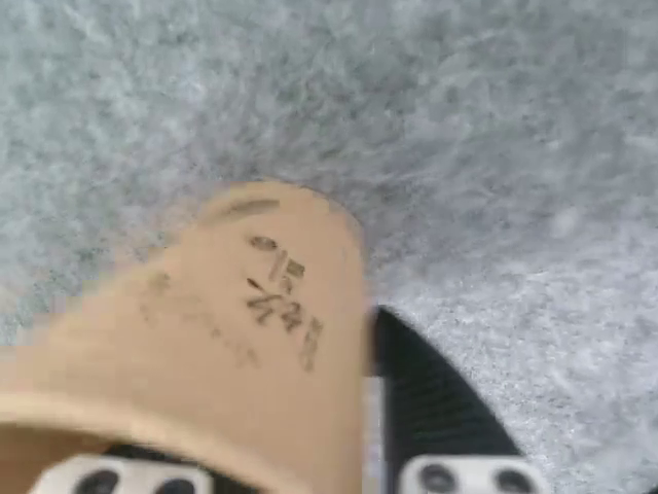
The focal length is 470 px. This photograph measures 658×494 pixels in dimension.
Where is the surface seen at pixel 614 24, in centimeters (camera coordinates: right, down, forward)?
(6.0, -4.5, 9.7)

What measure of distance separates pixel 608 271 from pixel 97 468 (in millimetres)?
124

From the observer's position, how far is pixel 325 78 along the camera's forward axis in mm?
108

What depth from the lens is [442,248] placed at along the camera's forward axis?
0.422ft

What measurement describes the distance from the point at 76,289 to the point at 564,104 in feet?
0.494

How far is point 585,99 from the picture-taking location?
105 mm

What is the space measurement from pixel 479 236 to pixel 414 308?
3.0cm

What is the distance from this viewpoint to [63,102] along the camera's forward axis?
121 millimetres

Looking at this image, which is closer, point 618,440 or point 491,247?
point 491,247

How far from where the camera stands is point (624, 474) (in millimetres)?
161

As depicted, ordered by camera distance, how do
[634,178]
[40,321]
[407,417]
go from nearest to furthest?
[407,417], [634,178], [40,321]

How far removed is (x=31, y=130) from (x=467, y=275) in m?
0.126

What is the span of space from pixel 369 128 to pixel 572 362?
3.69 inches

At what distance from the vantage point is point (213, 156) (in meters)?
0.122

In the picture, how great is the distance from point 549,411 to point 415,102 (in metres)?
0.110

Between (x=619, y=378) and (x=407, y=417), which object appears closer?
(x=407, y=417)

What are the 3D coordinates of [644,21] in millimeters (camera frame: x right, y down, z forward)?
(66, -45, 95)

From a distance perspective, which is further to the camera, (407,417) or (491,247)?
(491,247)

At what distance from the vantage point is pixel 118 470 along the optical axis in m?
0.072

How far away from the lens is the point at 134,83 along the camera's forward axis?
0.116m

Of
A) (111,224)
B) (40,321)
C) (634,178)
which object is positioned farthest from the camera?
(40,321)

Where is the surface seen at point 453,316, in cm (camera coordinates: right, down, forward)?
(3.9, 2.2, 13.9)

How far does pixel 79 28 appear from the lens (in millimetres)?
111
